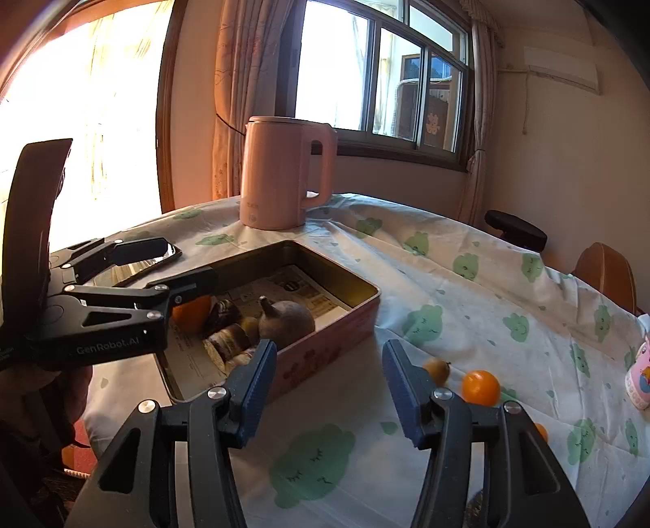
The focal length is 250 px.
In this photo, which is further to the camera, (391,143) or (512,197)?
(512,197)

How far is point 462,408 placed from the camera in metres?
0.065

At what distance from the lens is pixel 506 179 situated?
1.817 metres

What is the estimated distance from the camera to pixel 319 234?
1.455 feet

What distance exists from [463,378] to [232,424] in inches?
7.69

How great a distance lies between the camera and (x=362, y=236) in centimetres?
43.1

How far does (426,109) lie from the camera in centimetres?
144.2

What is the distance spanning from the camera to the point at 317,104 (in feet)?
3.706

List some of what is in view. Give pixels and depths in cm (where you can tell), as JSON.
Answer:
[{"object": "pink tin box", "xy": [325, 349], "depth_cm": 19.3}, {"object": "small brown fruit", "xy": [436, 370], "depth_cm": 18.3}, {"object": "phone", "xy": [152, 263]}, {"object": "patterned cup", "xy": [640, 380]}, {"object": "purple-brown round fruit", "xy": [288, 322], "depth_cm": 19.1}, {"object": "pink kettle", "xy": [284, 174], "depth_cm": 41.6}]

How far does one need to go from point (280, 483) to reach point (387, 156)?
64.54 inches

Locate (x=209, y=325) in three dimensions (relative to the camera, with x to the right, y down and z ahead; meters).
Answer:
(-0.108, 0.041, 0.207)

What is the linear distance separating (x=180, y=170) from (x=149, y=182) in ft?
0.544

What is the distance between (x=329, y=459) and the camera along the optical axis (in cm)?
13.5

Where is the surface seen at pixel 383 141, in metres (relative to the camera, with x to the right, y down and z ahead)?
(0.360, -0.903, 1.418)

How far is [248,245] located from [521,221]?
2.230 metres

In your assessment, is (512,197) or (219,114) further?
(512,197)

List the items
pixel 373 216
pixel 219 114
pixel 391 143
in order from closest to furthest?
pixel 373 216 → pixel 219 114 → pixel 391 143

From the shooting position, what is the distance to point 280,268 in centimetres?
32.6
